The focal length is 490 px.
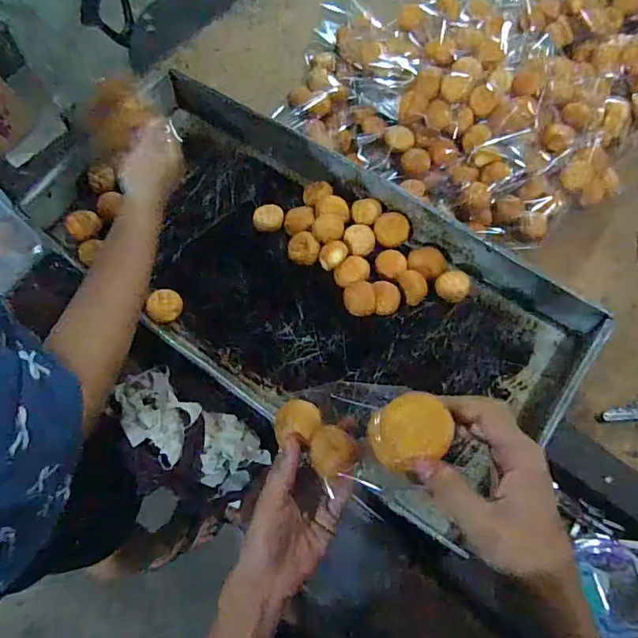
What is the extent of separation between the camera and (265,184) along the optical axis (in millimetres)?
829

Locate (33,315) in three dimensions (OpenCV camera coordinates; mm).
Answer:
(-500, -6, 857)

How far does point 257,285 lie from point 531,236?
45.1cm

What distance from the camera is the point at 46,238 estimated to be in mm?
835

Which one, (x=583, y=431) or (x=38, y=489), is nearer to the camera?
(x=38, y=489)

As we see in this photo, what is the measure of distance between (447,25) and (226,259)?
54.8 centimetres

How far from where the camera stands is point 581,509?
2.105 feet

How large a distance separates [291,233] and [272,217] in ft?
0.135

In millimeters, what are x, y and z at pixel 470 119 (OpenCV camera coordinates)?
(250, -328, 805)

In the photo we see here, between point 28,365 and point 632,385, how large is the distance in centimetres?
76.9

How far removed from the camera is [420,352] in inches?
27.61

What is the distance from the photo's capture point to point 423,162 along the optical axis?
0.839m

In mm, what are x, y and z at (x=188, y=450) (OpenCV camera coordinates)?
(-169, 170, 632)

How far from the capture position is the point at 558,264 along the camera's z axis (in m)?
0.787

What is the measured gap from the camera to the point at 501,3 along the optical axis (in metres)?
0.952

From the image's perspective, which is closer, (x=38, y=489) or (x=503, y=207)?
(x=38, y=489)

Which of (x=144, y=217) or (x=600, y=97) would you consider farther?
(x=600, y=97)

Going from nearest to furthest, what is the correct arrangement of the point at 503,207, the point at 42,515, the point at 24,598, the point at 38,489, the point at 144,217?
1. the point at 38,489
2. the point at 144,217
3. the point at 42,515
4. the point at 503,207
5. the point at 24,598

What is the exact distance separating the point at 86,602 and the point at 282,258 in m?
1.198

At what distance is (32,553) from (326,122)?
82.6 centimetres

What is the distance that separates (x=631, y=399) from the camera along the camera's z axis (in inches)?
27.35

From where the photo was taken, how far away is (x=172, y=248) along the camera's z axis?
0.785 meters

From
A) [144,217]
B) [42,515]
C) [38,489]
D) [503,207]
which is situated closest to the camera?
[38,489]
